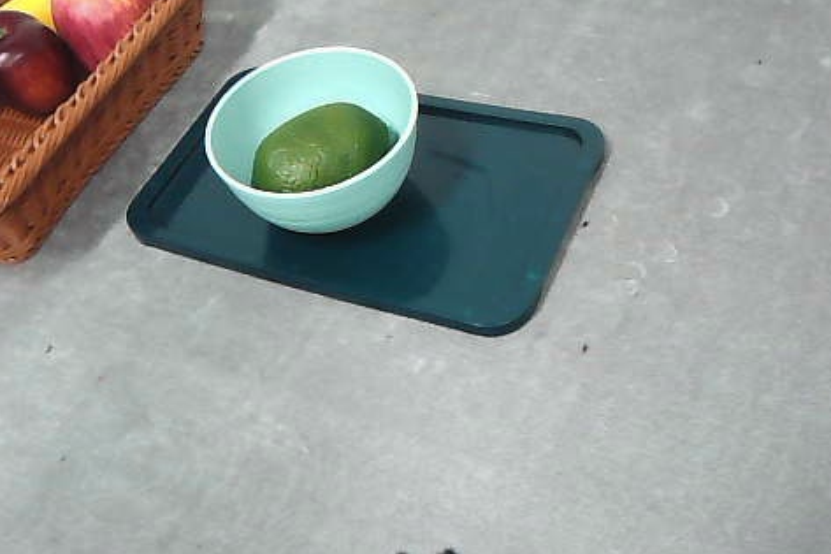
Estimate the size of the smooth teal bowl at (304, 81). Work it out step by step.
Actual size ~ 11.5 cm
Edges: (206, 139), (415, 139)
Apparent size = 415 - 206 = 209 px
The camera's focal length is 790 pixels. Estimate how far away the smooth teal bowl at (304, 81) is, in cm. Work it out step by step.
Distance from the camera = focal length * actual size / apparent size = 790 * 11.5 / 209 = 43.5 cm
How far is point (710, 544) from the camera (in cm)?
33.9
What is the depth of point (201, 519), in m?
0.38
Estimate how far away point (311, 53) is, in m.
0.46
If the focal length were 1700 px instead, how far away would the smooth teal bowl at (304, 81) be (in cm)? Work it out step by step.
Distance from the camera = focal length * actual size / apparent size = 1700 * 11.5 / 209 = 93.5 cm
